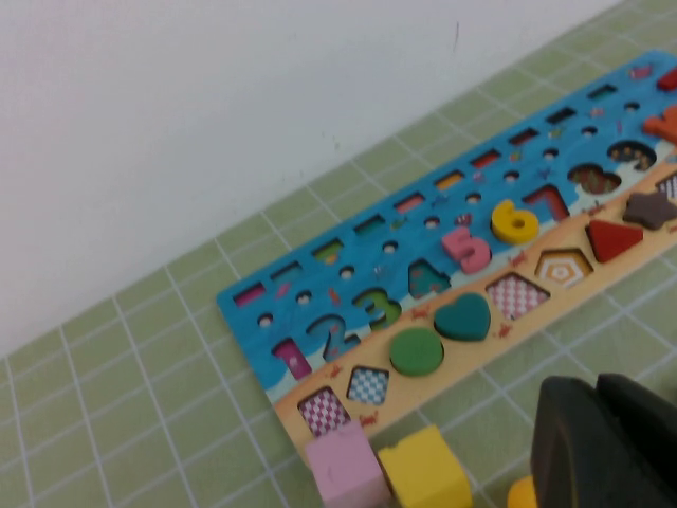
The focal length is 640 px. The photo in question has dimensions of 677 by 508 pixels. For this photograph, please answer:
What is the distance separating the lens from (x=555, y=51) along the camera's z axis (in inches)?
26.94

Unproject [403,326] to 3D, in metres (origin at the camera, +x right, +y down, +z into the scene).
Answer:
(0.044, 0.047, 0.456)

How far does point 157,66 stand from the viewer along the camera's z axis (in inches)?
19.16

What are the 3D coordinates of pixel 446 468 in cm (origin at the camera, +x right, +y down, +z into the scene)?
(5.6, 11.0, 34.1)

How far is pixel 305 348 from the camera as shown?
46.7cm

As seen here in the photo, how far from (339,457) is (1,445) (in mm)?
279

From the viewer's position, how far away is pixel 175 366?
0.49 meters

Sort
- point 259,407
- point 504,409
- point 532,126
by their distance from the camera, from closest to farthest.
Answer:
point 504,409 < point 259,407 < point 532,126

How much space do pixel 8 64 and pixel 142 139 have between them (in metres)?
0.11

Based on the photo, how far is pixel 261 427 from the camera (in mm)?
435

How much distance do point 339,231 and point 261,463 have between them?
0.701ft

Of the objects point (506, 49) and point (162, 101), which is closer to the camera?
point (162, 101)

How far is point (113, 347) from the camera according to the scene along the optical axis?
20.68 inches

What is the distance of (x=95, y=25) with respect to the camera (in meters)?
0.45

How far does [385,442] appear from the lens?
39.2 centimetres

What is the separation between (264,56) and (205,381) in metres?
0.26

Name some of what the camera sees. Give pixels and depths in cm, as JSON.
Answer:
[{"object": "board", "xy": [318, 318], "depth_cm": 48.6}]
